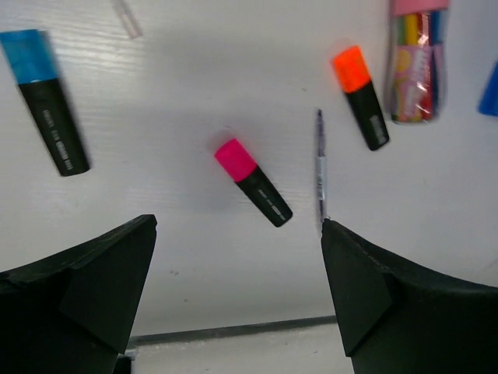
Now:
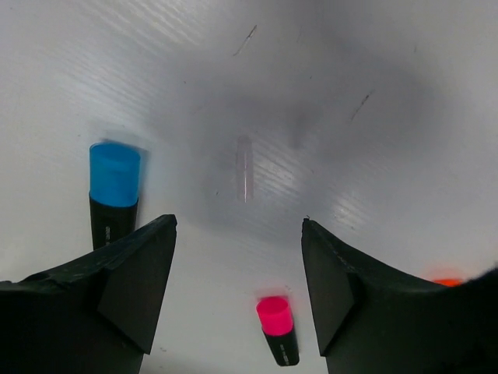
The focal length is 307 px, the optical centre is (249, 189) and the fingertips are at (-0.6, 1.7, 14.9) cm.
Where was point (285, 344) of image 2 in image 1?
[264, 189]
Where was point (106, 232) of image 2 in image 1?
[47, 118]
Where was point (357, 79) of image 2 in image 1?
out of view
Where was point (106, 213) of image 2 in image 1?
[38, 91]
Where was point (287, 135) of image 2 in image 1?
out of view
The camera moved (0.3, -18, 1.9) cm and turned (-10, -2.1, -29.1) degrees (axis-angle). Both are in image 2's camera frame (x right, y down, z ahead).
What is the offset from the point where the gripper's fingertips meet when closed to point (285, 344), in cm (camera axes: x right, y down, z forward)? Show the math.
In image 1: (264, 189)
Lens distortion: small
Without the rotation = (264, 189) rotated by (10, 2.1, 29.1) degrees = (287, 147)
Shift in y = 147 − 344 = -197 px
Pixels from centre = 147 − 189 = -42 px
Depth = (focal length × move down − pixels from centre × move ahead) / shift = (307 × (-18) − (-42) × 1.9) / (-197) = (-5526 − (-79.8)) / (-197) = -5446.2 / (-197) = 27.6 cm
Right of the camera = (x − centre x) × depth / focal length = (285 − 249) × 27.6 / 307 = 3.2 cm
Down from the camera = (y − centre y) × depth / focal length = (344 − 189) × 27.6 / 307 = 13.9 cm
From the fingertips = (right, down, depth) − fingertips = (3.2, 13.9, 27.6) − (-0.6, 1.7, 14.9) = (3.8, 12.2, 12.7) cm
Between the fingers? no
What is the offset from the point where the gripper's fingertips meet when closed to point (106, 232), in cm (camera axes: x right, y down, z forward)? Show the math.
In image 1: (47, 118)
Lens distortion: small
Without the rotation = (47, 118) rotated by (10, 2.1, 29.1) degrees = (123, -32)
Shift in y = -32 − 232 = -264 px
Pixels from centre = -32 − 189 = -221 px
Depth = (focal length × move down − pixels from centre × move ahead) / shift = (307 × (-18) − (-221) × 1.9) / (-264) = (-5526 − (-419.9)) / (-264) = -5106.1 / (-264) = 19.3 cm
Right of the camera = (x − centre x) × depth / focal length = (106 − 249) × 19.3 / 307 = -9.0 cm
Down from the camera = (y − centre y) × depth / focal length = (232 − 189) × 19.3 / 307 = 2.7 cm
From the fingertips = (right, down, depth) − fingertips = (-9.0, 2.7, 19.3) − (-0.6, 1.7, 14.9) = (-8.4, 1.0, 4.4) cm
Between the fingers? no
